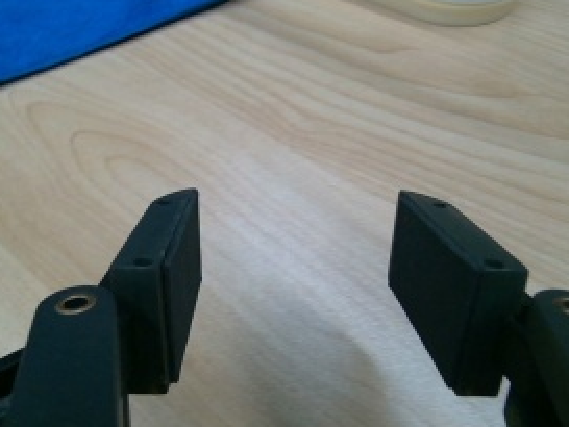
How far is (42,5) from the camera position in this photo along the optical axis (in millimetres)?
228

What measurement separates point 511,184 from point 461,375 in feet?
0.327

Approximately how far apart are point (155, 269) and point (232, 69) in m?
0.145

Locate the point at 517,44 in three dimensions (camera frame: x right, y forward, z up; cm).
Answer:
(10.4, 20.7, 7.6)

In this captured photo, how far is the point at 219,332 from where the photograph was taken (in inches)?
4.96

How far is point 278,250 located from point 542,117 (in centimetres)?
11.7

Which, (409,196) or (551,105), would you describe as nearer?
(409,196)

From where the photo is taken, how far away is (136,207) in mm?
152

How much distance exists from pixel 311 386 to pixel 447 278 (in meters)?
0.055

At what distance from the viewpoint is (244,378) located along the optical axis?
11.9 cm

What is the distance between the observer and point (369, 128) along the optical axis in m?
0.174

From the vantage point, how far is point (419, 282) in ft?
0.297

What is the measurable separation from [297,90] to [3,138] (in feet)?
0.390

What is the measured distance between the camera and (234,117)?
0.178 m

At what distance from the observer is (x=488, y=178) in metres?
0.160

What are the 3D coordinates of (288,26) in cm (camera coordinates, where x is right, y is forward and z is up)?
(0.2, 21.6, 9.0)

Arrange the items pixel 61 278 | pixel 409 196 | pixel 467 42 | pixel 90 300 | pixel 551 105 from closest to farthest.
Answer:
pixel 90 300, pixel 409 196, pixel 61 278, pixel 551 105, pixel 467 42

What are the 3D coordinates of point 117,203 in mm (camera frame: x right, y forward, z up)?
(-57, 153, 4)

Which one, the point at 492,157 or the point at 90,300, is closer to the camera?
the point at 90,300

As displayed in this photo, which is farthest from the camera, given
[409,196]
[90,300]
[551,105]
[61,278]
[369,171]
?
[551,105]

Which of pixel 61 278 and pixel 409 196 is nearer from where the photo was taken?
pixel 409 196

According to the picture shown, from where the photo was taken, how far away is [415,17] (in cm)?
21.8

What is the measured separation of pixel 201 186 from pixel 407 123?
0.082 metres
